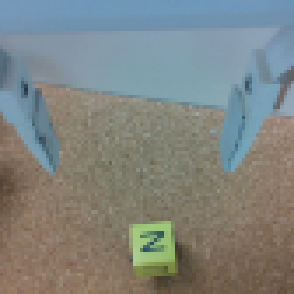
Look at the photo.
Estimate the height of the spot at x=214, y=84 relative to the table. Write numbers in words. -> two centimetres
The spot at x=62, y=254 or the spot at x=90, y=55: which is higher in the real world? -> the spot at x=90, y=55
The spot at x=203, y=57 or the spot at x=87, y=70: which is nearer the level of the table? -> the spot at x=87, y=70
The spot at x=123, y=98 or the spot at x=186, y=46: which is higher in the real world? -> the spot at x=186, y=46
